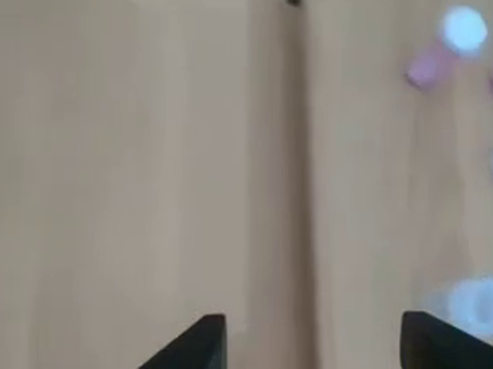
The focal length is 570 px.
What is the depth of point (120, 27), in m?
0.406
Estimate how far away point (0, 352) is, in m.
0.363
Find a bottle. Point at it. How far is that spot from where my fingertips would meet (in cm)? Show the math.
Where the fingertips would meet: pixel (311, 336), depth ≈ 10.9 cm
Bottle: pixel (463, 32), depth ≈ 32.7 cm
Ahead = object depth − fingertip depth = 32.7 − 10.9 = 21.8 cm
Right of the fingertips ≈ 11.0 cm
Down from the fingertips ≈ -13.9 cm
Distance = √(ahead² + right² + down²) = √(21.8² + 11.0² + (-13.9)²) = 28.1 cm
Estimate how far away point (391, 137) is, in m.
0.378
